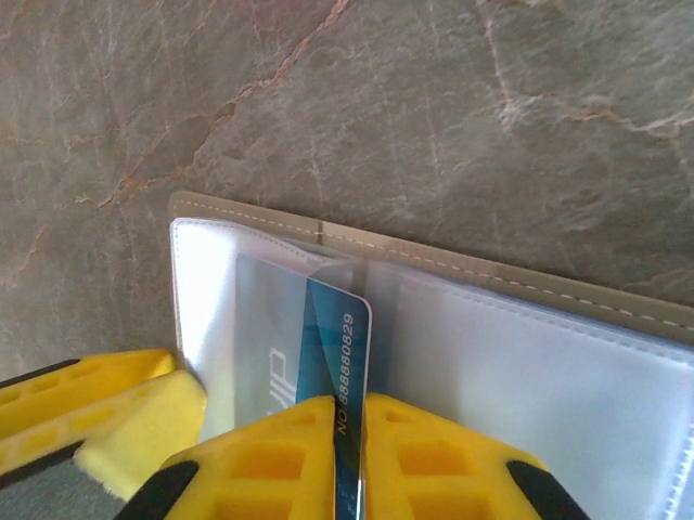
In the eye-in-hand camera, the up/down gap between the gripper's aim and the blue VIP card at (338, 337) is seventeen millimetres up.
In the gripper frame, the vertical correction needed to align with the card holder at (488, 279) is thirty millimetres up.
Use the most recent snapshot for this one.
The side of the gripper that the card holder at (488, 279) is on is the right.
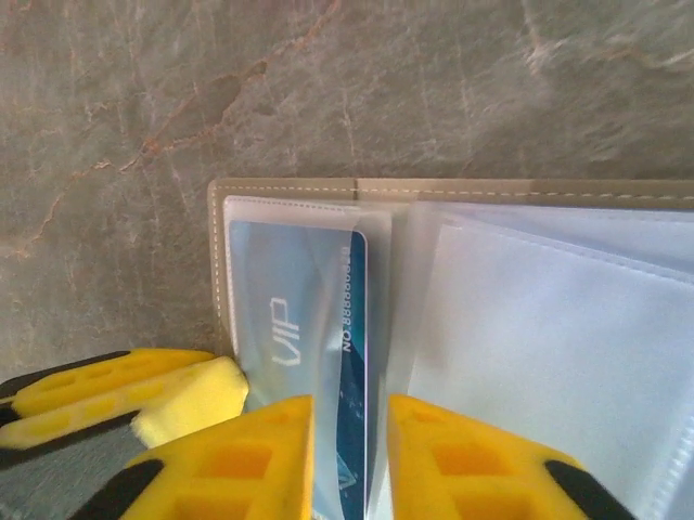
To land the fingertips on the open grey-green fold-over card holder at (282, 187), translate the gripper twenty-two millimetres left, thirty-three millimetres up and sixty-two millimetres forward.
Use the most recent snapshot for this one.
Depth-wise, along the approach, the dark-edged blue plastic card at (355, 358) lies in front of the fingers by twenty millimetres.
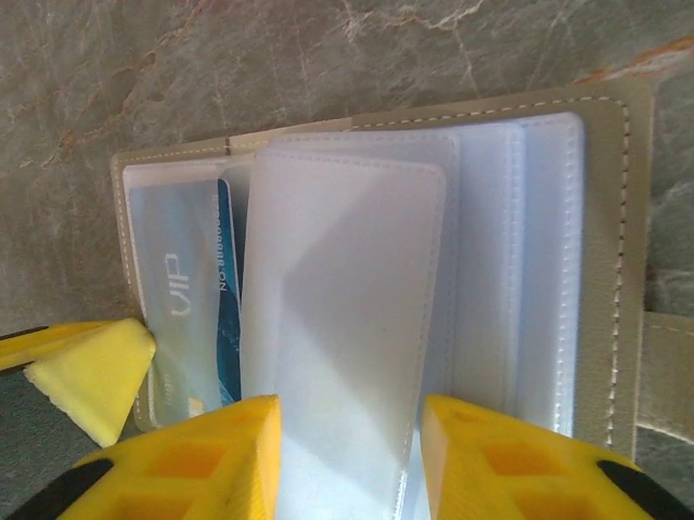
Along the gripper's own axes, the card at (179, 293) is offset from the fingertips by fifty-six millimetres left, three millimetres up and forty-eight millimetres forward.
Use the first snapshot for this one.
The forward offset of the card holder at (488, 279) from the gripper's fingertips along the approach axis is eight millimetres.
